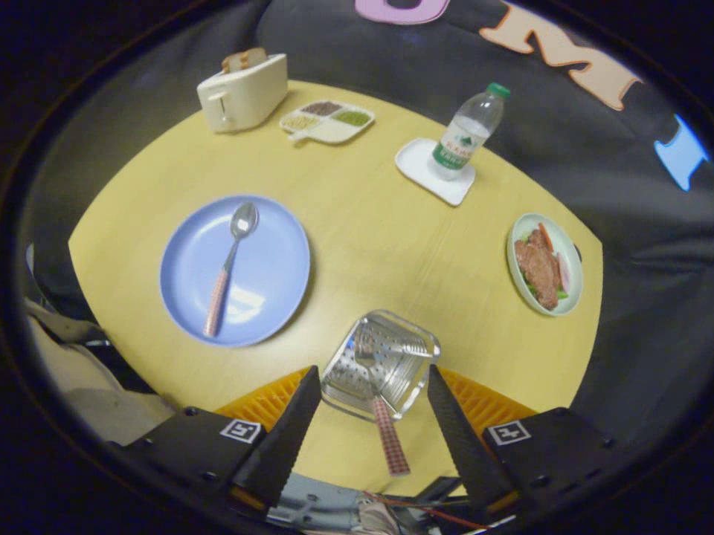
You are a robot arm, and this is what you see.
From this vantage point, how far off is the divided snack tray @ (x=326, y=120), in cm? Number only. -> 38.9
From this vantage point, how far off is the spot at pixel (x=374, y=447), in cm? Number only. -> 23.8
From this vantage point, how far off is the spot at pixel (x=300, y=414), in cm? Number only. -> 9.9
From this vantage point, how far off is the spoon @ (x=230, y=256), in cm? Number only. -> 29.7
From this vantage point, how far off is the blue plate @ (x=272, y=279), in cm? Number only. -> 29.6
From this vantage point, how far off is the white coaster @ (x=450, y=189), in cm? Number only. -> 36.6
